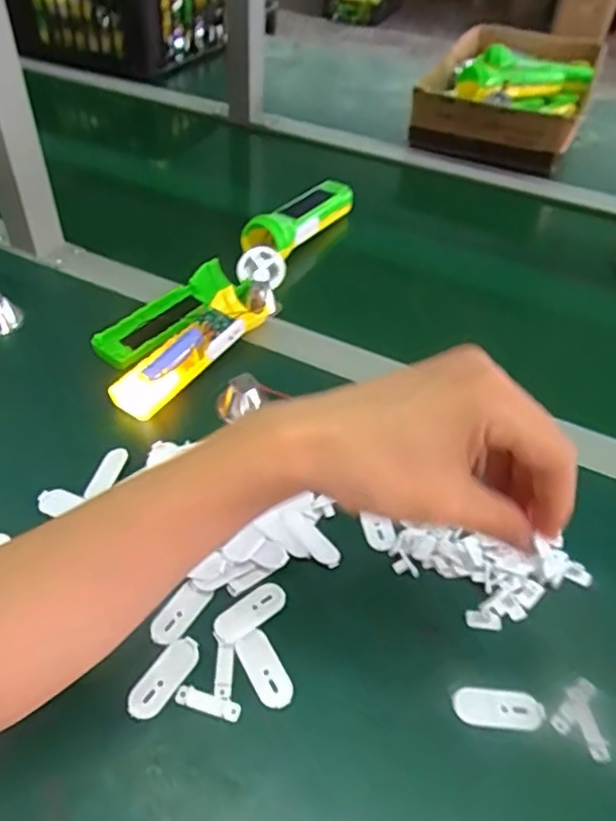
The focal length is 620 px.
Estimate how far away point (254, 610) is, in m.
0.38
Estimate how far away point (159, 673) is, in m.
0.35
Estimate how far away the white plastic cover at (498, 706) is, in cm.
34.7
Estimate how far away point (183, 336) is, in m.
0.54
